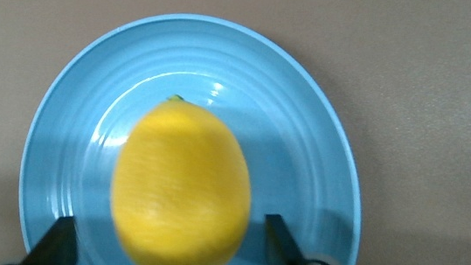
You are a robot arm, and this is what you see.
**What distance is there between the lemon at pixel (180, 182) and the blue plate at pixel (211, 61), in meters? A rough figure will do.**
0.08 meters or so.

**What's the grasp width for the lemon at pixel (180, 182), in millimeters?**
Looks like 67 millimeters.

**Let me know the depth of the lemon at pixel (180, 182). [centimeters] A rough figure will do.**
Depth: 14 centimeters.

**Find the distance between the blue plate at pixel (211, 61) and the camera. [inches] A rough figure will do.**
Maybe 7 inches.

